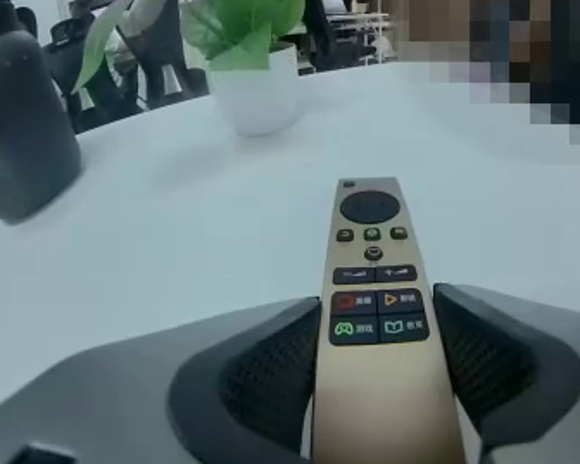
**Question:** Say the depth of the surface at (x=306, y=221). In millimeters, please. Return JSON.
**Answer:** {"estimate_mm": 175}

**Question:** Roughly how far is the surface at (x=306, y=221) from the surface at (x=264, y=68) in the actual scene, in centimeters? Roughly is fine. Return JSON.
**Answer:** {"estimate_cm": 11}

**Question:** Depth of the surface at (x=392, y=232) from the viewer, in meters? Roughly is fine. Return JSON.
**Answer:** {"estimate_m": 0.11}

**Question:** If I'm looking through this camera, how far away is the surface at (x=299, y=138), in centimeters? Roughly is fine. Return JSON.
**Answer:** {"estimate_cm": 25}

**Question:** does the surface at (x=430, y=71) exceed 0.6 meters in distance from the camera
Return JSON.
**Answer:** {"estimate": false}

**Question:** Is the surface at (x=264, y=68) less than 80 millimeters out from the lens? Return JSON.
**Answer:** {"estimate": false}

